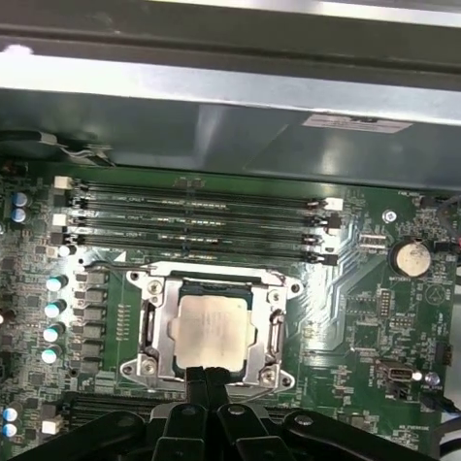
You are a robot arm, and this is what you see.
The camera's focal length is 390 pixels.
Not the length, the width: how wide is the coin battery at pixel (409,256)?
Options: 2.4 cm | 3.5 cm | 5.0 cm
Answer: 2.4 cm
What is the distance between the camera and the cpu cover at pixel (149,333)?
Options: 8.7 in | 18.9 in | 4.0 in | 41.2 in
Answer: 8.7 in
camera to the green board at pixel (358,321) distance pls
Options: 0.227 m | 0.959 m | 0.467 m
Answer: 0.227 m
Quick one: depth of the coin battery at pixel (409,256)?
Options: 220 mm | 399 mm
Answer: 220 mm
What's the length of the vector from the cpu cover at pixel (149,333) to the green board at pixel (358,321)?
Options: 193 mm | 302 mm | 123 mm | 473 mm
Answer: 123 mm
